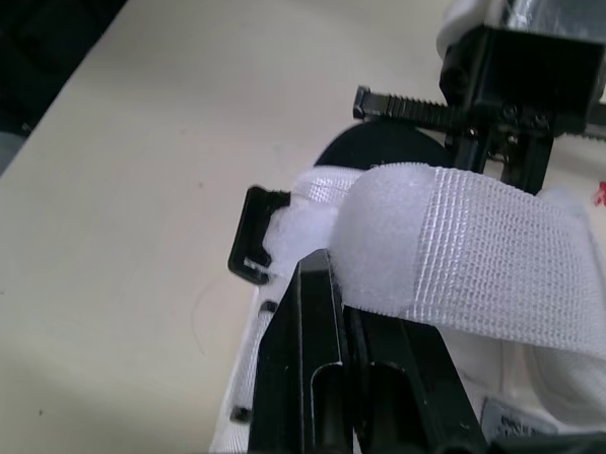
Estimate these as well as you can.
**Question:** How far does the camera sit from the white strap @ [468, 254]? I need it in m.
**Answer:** I'd estimate 0.068 meters.

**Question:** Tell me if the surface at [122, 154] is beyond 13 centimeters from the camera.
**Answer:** Yes

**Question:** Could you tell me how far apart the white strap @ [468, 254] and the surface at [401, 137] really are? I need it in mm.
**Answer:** approx 80 millimeters

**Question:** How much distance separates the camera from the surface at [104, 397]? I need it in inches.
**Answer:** 6.0 inches.

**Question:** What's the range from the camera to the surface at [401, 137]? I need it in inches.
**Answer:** 5.5 inches, roughly.

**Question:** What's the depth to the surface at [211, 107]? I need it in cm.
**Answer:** Estimated at 18.3 centimeters.

